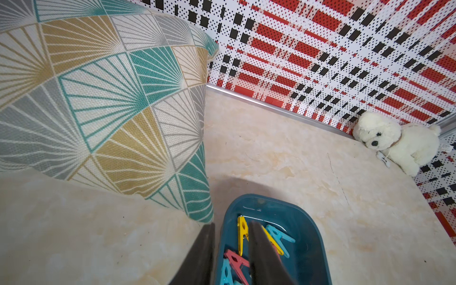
Input: Compute the distance along the gripper's forward axis from the finger tips to the red clothespin at column 238, row 261.
1) 8.0 centimeters
2) 11.9 centimeters
Output: 1) 8.0 centimeters
Input: Is the light blue clothespin at column 276, row 234 left or right of the gripper, and by how much?
1) right: 8.7 centimeters
2) left: 8.7 centimeters
Output: 1) right: 8.7 centimeters
Input: How far ahead, along the approach direction, is the yellow clothespin at column 243, row 229 from the gripper fingers?
1) 22.3 centimeters
2) 12.3 centimeters
Output: 2) 12.3 centimeters
Input: I need the approach-axis distance from the fingertips to the pillow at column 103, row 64.
1) 19.6 centimeters
2) 30.1 centimeters
3) 12.8 centimeters
Output: 3) 12.8 centimeters
